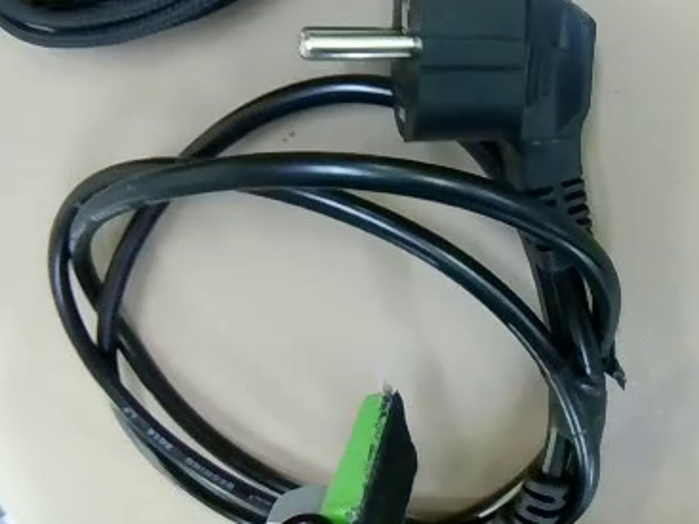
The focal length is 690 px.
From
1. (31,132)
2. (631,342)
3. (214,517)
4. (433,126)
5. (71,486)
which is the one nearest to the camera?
(433,126)

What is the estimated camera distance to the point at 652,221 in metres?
0.145

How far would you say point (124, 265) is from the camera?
18.6 centimetres

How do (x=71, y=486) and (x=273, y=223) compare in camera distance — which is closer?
(x=273, y=223)

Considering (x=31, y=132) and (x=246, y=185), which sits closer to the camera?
(x=246, y=185)

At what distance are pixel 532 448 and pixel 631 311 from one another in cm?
5.2

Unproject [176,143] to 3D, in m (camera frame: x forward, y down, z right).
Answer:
(0.174, -0.030, -0.045)

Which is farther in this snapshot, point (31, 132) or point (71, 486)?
point (71, 486)

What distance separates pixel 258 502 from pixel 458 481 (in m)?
0.067

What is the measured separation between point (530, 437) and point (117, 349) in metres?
0.124

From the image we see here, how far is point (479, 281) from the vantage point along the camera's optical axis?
0.147 meters

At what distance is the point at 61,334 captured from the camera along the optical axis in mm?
224

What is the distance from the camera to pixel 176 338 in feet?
0.673

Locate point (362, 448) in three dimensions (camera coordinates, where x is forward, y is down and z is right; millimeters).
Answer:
(124, 34, 2)

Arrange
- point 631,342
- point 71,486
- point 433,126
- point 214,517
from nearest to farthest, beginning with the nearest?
point 433,126 < point 631,342 < point 214,517 < point 71,486

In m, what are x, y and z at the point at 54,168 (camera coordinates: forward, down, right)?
(0.191, -0.026, -0.088)

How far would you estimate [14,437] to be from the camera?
0.879ft

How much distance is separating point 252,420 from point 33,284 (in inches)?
3.39

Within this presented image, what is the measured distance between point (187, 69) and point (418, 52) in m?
0.074

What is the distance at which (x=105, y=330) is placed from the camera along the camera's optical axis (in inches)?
7.75

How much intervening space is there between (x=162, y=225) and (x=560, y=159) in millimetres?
111

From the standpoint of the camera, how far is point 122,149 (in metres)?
0.180

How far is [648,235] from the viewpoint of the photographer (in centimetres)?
14.6
